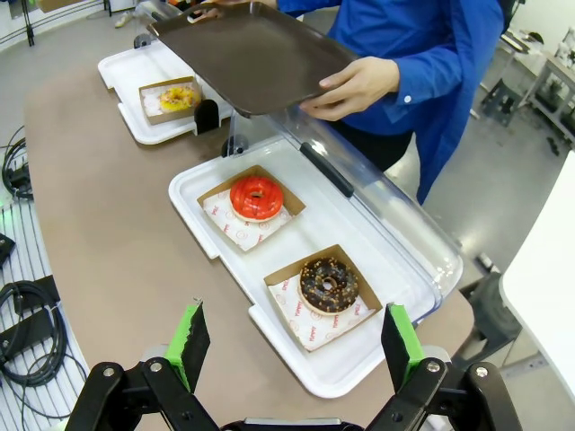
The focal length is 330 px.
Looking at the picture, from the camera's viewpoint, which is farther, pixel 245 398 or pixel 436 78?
pixel 436 78

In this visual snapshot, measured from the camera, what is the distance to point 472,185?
7.058 feet

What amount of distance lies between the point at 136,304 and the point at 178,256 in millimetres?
106

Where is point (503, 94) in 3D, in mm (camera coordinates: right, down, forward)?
(2246, -1333, 2671)

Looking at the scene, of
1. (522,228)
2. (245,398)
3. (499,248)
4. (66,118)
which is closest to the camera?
(245,398)

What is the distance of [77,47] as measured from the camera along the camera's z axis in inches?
89.32

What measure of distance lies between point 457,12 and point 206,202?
578mm

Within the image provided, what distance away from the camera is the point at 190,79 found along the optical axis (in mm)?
732

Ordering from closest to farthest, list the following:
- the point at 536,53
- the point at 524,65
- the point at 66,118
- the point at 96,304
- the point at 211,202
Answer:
1. the point at 96,304
2. the point at 211,202
3. the point at 66,118
4. the point at 536,53
5. the point at 524,65

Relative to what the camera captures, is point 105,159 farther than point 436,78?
Yes

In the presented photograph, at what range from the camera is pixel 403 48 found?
57.0cm

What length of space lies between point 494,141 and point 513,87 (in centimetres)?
179.1

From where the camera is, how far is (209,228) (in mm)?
534

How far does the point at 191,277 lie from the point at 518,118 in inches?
160.76

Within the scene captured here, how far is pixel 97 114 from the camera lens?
0.66 meters

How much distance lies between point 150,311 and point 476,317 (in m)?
1.28

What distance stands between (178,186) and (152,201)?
0.192 ft

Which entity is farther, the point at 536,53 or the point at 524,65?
the point at 524,65

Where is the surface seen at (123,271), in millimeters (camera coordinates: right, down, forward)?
(-264, 79, 473)

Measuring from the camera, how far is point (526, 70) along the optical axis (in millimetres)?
4193

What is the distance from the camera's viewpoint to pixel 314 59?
0.49m

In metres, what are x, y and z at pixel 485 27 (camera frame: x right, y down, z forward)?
(0.361, -0.357, 0.437)

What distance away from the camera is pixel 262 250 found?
53.1cm
